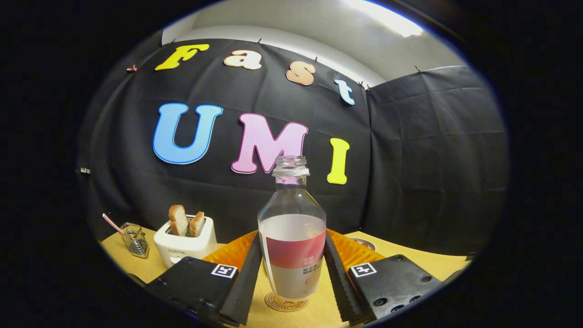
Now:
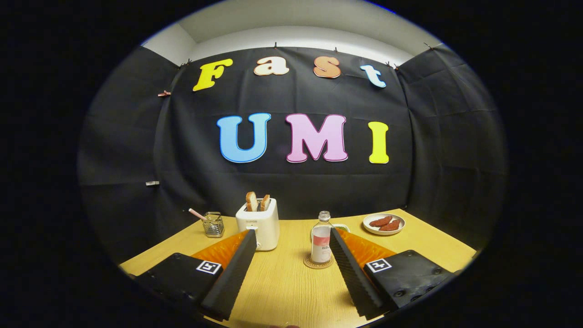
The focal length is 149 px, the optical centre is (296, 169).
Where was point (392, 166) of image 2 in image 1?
[347, 188]
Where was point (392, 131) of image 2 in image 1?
[352, 151]
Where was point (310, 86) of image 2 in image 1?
[278, 88]
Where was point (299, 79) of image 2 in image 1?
[268, 78]
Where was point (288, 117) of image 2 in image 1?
[242, 116]
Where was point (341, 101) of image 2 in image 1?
[306, 110]
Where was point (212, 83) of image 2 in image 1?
[176, 64]
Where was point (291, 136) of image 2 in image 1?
[241, 139]
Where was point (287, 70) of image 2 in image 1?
[258, 66]
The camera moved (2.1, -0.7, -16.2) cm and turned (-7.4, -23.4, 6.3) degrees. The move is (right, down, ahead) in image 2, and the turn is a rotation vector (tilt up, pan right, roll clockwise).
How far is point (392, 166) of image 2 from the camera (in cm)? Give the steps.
Same point in image 1: (347, 188)
Lens distortion: too large to triangulate
Estimated depth: about 85.2 cm
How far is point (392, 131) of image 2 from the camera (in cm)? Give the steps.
Same point in image 1: (352, 151)
Lens distortion: too large to triangulate
Estimated depth: about 84.2 cm
